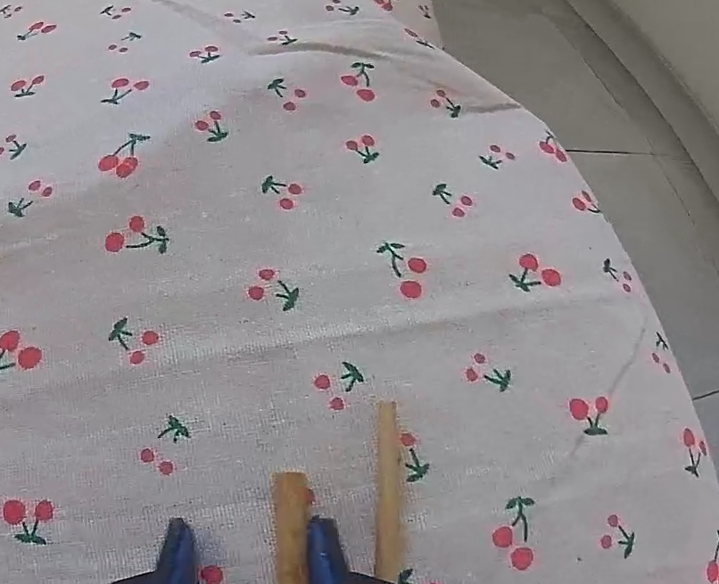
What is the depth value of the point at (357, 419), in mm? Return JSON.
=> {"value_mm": 132}
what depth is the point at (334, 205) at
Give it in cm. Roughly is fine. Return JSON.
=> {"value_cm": 16}
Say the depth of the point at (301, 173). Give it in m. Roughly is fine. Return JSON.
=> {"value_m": 0.16}
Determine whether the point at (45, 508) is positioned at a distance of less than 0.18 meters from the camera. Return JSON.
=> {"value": true}
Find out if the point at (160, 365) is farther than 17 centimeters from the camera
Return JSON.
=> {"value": false}
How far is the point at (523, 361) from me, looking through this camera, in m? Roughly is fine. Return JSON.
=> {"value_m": 0.15}
